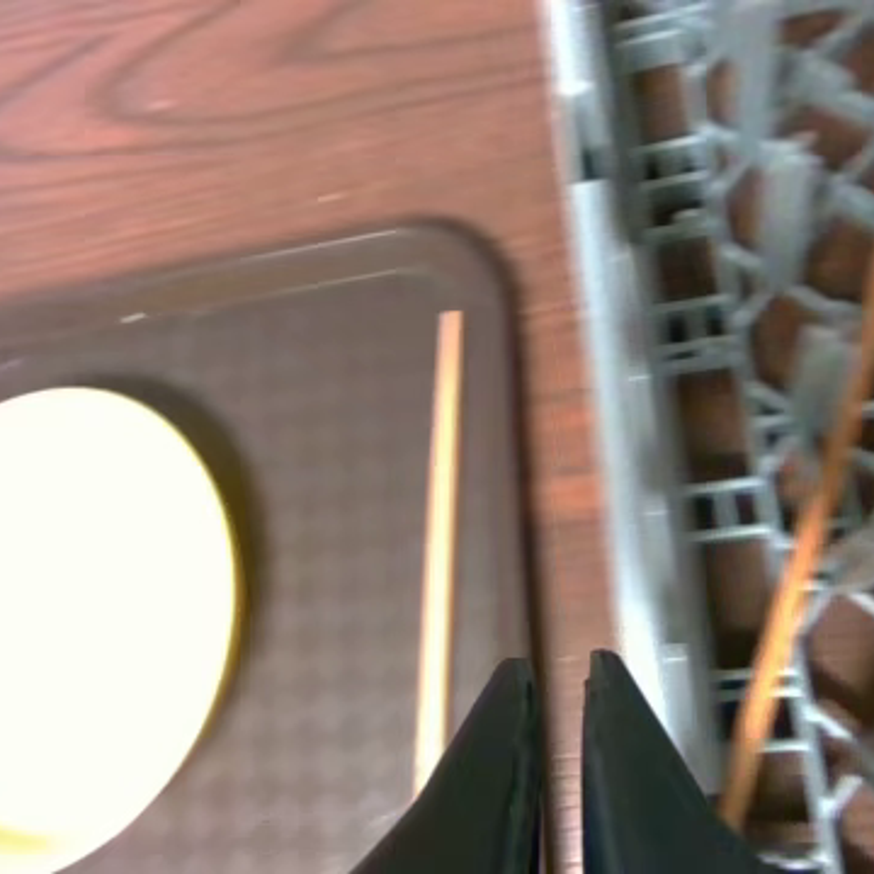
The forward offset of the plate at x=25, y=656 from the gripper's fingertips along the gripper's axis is 17.9 cm.
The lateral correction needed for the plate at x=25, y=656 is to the left.
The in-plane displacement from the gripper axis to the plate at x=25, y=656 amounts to 21.3 cm left and 14.4 cm down.
